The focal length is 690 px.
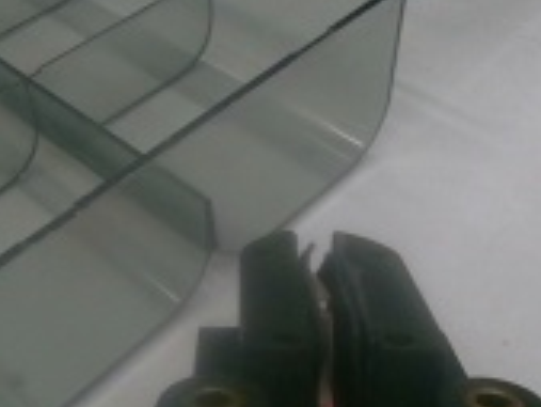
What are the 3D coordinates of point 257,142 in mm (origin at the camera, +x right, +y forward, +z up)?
(-3, 136, 12)

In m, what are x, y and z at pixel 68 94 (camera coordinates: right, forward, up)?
(-0.050, 0.174, 0.027)

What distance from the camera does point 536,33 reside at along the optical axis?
21.4cm

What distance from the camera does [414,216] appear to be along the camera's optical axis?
0.164 m

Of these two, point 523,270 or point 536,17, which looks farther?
point 536,17

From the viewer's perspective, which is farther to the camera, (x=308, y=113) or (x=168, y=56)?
(x=168, y=56)

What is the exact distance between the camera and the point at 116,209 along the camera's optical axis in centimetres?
11.6

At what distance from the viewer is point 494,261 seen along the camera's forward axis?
15.4 cm

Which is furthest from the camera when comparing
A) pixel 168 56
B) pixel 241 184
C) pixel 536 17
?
pixel 536 17

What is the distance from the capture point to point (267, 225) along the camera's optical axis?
6.25 inches

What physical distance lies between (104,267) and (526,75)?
136mm

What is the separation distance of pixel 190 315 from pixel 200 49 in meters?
0.086

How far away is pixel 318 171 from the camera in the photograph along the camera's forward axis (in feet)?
0.534

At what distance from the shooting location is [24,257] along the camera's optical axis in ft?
0.341

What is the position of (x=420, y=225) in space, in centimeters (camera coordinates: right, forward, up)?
(3.5, 16.2, -0.5)

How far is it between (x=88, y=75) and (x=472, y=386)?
134mm

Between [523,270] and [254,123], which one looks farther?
[523,270]

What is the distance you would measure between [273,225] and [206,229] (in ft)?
0.088

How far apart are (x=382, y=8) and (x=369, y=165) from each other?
4.3cm

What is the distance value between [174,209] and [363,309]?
0.180ft

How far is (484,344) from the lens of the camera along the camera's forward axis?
0.139 meters

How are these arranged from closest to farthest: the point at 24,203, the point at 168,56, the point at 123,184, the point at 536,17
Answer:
the point at 123,184 → the point at 24,203 → the point at 168,56 → the point at 536,17

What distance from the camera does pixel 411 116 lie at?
0.189 m
